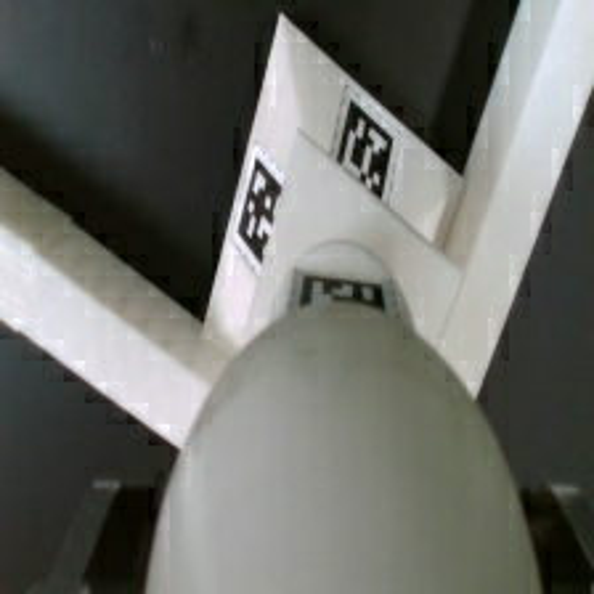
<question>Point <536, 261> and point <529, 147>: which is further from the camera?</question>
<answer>point <536, 261></answer>
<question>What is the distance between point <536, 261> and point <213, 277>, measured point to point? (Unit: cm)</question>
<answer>approx. 14.7cm</answer>
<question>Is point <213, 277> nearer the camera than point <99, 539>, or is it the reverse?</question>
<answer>point <99, 539></answer>
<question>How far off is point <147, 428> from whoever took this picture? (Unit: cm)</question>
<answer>approx. 20.4cm</answer>
